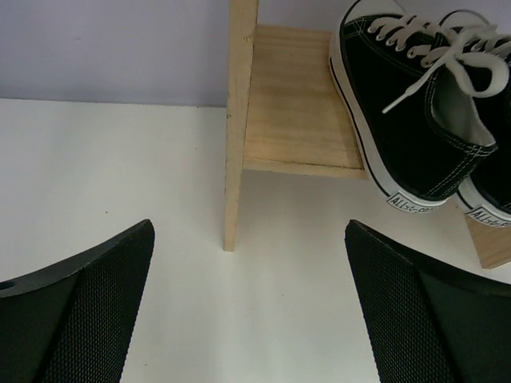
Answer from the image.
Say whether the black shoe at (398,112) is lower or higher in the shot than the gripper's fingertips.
higher
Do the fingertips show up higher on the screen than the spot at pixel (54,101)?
no
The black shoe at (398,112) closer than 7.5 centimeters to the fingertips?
no
